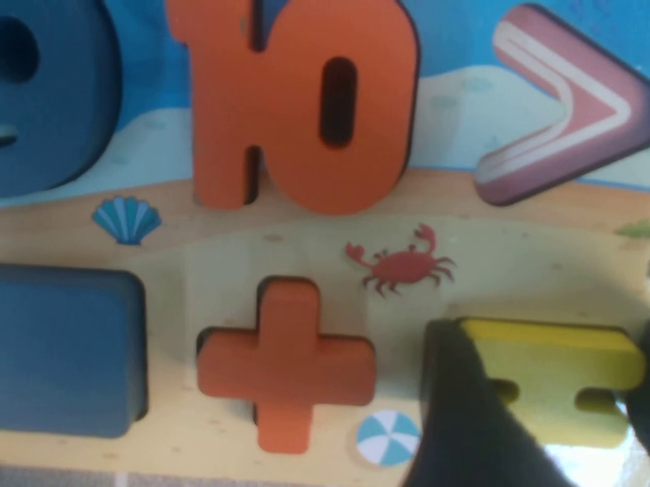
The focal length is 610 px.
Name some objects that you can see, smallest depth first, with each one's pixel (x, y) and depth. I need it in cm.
- orange number 10 piece: [328, 100]; 10.7 cm
- pink arrow-shaped piece: [606, 101]; 10.8 cm
- wooden puzzle board: [556, 256]; 11.7 cm
- blue rectangular block: [73, 341]; 11.9 cm
- orange plus-shaped piece: [284, 367]; 12.0 cm

